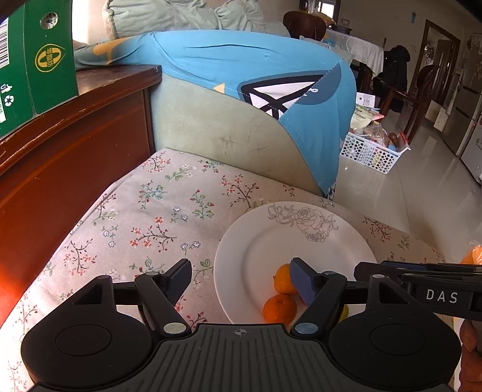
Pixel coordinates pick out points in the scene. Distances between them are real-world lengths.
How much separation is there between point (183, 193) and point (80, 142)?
0.168m

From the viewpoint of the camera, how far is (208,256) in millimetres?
257

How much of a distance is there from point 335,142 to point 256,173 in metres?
0.136

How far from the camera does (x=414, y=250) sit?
0.926 feet

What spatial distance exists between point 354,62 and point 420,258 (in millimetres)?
3194

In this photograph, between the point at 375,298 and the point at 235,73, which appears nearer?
the point at 375,298

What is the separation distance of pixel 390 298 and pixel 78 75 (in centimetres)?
54.6

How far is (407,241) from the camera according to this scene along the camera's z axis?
0.295m

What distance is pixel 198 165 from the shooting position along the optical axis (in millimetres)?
357

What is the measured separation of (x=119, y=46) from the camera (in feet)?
0.956

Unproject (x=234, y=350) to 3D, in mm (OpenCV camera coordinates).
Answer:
(-2, 38, 52)

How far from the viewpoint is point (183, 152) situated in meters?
0.383

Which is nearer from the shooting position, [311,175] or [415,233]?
[311,175]

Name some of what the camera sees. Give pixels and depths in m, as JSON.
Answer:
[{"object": "floral-clothed tabletop", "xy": [145, 217], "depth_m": 0.283}]

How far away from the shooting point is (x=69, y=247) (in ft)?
0.755

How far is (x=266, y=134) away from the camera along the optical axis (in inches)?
12.20

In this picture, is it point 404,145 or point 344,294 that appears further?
point 404,145

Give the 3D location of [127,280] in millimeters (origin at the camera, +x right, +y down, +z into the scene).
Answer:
(-129, 81, 224)
